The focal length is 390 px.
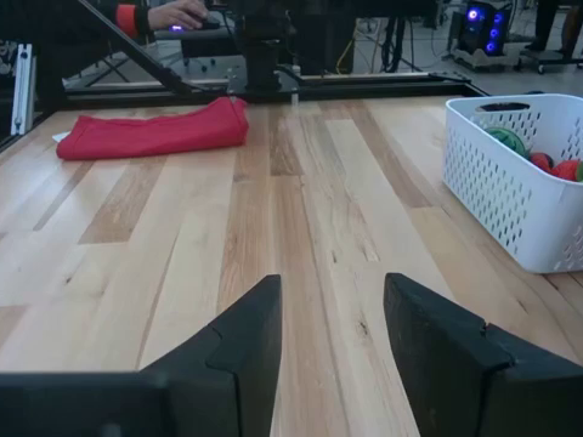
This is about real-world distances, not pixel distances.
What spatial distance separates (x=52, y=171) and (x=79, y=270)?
21.9 centimetres

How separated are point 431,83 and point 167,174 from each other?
519 mm

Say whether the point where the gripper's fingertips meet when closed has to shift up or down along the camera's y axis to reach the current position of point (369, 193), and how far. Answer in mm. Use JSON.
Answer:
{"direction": "up", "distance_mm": 46}

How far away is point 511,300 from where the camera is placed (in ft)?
0.93

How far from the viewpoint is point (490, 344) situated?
0.07 metres

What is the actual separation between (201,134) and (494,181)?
350 mm

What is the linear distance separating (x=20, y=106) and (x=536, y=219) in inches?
27.13

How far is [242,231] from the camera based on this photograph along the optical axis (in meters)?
0.36

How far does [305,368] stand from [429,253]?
6.14 inches

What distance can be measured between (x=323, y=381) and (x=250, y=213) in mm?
198

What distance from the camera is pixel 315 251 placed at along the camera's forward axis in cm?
33.8

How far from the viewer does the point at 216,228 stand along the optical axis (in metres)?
0.37

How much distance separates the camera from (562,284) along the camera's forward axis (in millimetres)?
297

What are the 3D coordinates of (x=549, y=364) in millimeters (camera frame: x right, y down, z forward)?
(39, 22, 58)

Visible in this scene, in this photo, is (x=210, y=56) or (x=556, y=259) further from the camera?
(x=210, y=56)

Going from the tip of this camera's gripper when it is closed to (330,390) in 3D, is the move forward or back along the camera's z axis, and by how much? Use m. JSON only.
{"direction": "forward", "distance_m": 0.119}

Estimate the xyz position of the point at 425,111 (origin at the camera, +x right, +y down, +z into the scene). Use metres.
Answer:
(0.220, -0.176, 0.643)

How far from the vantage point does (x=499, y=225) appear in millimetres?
340

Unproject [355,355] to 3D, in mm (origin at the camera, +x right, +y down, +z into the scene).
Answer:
(40, 86, 247)

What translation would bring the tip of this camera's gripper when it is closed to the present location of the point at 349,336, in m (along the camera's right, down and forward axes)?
(0.026, 0.059, 0.151)

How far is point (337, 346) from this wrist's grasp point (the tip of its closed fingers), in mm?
159

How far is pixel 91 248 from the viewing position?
1.143 feet

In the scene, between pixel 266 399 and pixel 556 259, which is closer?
pixel 266 399

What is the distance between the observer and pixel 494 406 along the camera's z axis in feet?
0.18

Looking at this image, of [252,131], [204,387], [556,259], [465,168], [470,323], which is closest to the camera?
[204,387]

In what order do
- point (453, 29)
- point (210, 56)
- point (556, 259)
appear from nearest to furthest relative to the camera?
1. point (556, 259)
2. point (210, 56)
3. point (453, 29)

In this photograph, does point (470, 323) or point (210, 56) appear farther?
point (210, 56)
